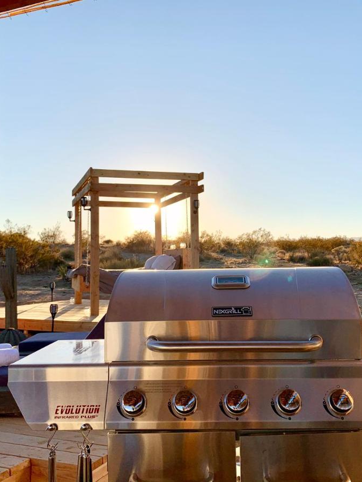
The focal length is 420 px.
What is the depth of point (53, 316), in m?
3.948
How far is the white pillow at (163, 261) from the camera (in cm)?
649.2
